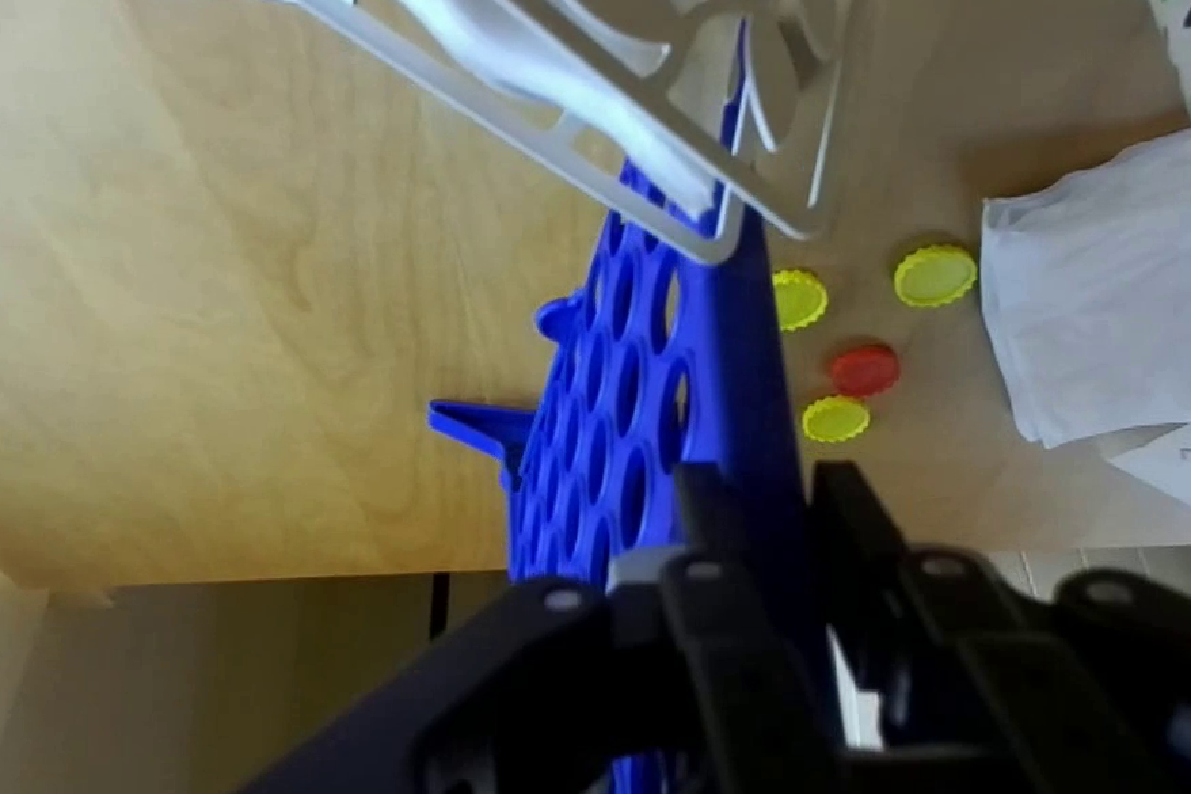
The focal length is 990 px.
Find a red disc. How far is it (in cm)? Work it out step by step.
Location: (867, 367)
Endpoints: (833, 382), (899, 360)
Size in pixels = √((899 - 833)² + (382 - 360)²) = 70 px
Real size ≈ 3.1 cm
Depth = focal length · real size / size in pixels = 990 · 3.1 / 70 = 43.8 cm
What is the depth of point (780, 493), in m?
0.155
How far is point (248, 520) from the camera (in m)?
0.572
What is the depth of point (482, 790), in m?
0.100
